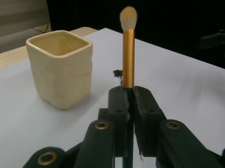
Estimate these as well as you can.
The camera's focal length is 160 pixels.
For the cup @ (59, 67), the width is 0.10 metres.
From the camera's viewpoint, the farther of the cup @ (59, 67) and the makeup brush @ (128, 56) is the cup.
